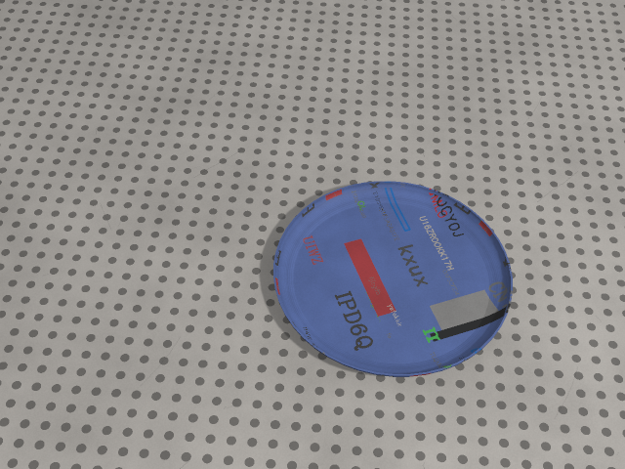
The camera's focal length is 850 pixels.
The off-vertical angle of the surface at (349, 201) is 67°.
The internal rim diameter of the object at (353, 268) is 142 mm.
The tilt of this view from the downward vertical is 38°.
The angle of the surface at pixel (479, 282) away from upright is 90°.
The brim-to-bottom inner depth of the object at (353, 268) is 8 mm.
